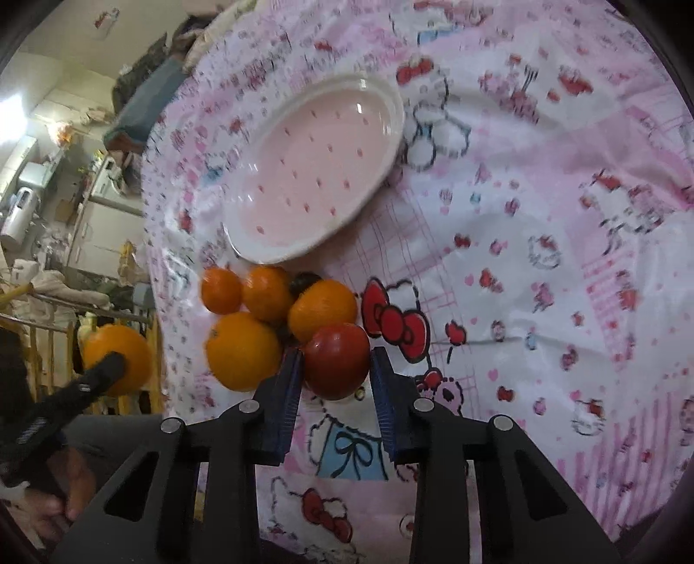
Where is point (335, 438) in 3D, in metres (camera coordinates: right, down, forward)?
(0.000, 0.095, 0.151)

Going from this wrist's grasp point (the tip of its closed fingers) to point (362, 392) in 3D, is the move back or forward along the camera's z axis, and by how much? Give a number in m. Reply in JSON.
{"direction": "forward", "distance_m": 0.023}

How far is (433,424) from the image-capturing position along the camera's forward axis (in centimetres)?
6.6

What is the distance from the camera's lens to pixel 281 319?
0.194 meters

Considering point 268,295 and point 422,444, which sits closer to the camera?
point 422,444

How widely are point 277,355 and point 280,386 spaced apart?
0.372ft

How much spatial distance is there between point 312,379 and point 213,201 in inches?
10.88

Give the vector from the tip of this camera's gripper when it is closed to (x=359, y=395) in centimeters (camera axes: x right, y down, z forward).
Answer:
(1.3, 2.8, 2.3)

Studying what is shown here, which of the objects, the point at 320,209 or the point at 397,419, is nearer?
the point at 397,419

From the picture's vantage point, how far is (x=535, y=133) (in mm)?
111

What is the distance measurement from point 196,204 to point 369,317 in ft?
0.957

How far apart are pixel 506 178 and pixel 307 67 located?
278mm

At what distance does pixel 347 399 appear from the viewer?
0.157 m

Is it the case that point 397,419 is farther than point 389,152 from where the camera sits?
No

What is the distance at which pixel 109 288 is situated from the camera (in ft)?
5.336

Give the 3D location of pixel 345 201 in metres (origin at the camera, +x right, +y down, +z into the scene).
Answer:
(0.007, -0.066, 0.195)

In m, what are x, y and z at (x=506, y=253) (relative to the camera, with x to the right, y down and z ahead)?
(0.087, -0.018, 0.115)

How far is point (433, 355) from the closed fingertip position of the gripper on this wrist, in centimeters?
5.1

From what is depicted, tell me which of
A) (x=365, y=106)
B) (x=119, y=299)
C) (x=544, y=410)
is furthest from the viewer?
(x=119, y=299)

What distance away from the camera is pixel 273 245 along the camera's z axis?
0.703 ft

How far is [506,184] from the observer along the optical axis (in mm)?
122

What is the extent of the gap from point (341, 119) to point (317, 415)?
255mm

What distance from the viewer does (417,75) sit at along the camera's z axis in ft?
0.537

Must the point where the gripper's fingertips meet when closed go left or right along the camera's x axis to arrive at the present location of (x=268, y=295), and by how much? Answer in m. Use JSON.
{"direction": "left", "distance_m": 0.049}

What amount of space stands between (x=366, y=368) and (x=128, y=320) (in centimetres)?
156.2

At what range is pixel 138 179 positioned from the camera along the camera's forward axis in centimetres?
65.1

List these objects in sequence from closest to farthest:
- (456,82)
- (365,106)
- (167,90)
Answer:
(456,82), (365,106), (167,90)
